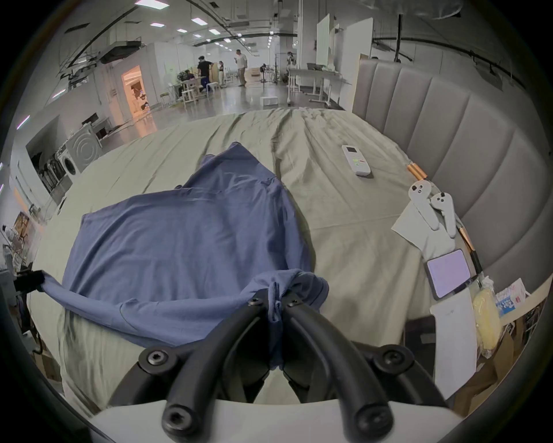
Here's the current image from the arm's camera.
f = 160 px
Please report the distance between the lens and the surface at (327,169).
14.7 inches.
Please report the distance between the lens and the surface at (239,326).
2.6 inches.
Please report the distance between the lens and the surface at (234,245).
9.9 inches.
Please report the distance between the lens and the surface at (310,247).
9.8 inches.
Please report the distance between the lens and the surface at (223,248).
9.8 inches.
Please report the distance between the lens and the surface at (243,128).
21.7 inches.
